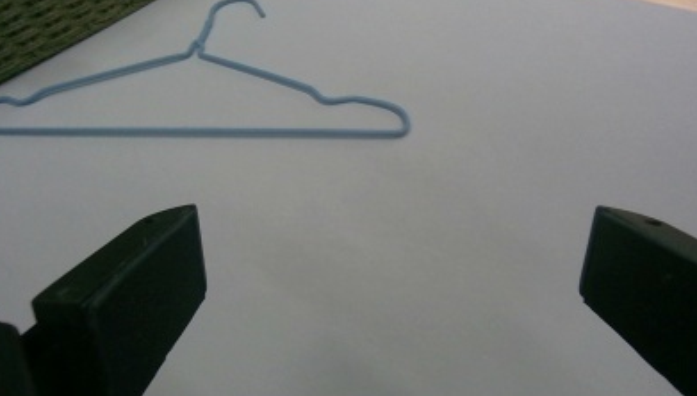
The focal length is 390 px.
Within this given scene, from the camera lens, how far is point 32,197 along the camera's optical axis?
0.277 m

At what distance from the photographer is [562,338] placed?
0.190 metres

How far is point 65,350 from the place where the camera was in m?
0.058

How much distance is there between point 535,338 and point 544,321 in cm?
1.0

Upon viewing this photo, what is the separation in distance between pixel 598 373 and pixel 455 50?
25.8 centimetres

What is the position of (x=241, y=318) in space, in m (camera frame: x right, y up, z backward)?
(-0.059, -0.066, -0.213)

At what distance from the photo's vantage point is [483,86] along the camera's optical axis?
0.300 m

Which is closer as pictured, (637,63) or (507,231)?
(507,231)

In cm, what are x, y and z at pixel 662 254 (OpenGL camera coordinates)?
(5.9, -1.1, -7.1)

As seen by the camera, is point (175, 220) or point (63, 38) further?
point (63, 38)

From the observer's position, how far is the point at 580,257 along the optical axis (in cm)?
21.3

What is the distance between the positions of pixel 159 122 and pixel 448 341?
0.268 metres

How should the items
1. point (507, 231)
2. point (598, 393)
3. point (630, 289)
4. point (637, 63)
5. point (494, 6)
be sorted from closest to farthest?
point (630, 289)
point (598, 393)
point (507, 231)
point (637, 63)
point (494, 6)

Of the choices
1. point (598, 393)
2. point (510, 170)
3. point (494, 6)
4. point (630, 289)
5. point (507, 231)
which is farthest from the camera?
point (494, 6)

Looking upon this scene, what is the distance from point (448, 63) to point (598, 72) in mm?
115

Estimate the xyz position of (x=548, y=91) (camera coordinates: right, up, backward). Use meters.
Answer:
(0.151, 0.080, -0.290)

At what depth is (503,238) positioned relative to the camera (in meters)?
0.225

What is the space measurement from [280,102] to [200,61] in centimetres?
10.3

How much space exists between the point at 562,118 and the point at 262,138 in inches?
8.56

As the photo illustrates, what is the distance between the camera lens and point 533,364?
0.185m

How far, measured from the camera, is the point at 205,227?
0.249m

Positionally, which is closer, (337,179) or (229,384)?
(229,384)

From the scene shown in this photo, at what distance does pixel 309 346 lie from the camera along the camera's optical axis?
0.201 metres
